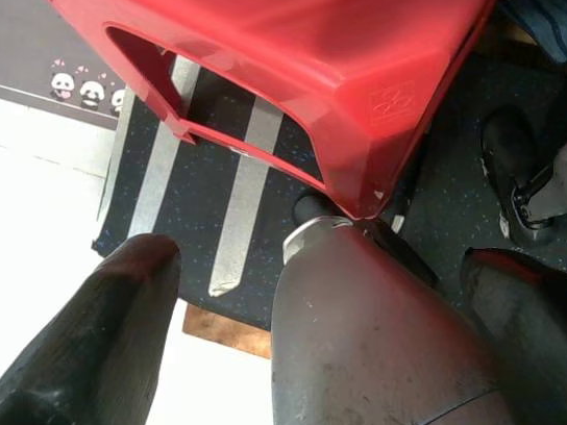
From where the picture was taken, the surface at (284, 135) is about 58.5 centimeters away.
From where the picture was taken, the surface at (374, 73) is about 17.2 centimeters away.
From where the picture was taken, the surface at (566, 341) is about 6.5 centimeters away.
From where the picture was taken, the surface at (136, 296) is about 6.8 centimeters away.
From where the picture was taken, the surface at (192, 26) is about 17.6 centimeters away.
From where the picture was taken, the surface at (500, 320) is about 8.4 centimeters away.
